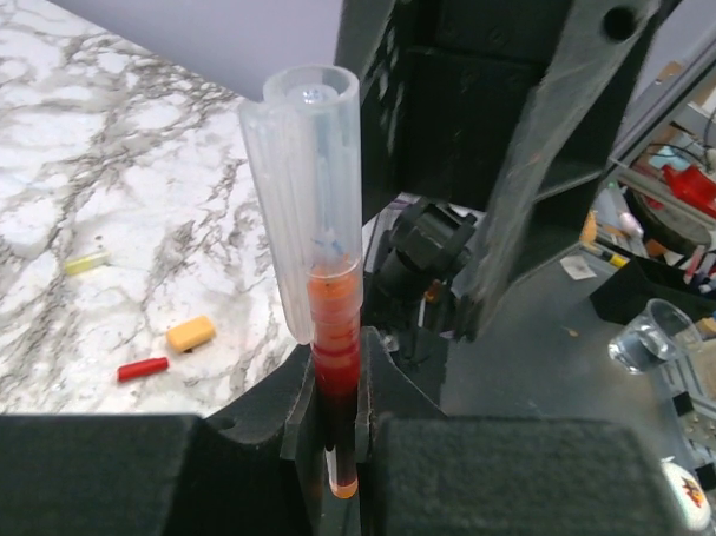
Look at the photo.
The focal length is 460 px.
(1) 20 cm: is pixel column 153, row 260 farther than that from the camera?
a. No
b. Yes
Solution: b
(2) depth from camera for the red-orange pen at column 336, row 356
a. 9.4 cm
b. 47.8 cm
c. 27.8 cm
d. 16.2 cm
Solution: a
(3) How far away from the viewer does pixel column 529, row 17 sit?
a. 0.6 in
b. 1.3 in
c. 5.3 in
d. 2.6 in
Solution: c
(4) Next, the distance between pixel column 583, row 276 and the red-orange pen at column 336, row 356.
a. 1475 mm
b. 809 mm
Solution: b
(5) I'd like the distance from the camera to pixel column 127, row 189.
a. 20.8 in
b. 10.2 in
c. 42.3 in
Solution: a
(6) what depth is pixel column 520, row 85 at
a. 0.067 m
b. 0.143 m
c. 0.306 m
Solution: b
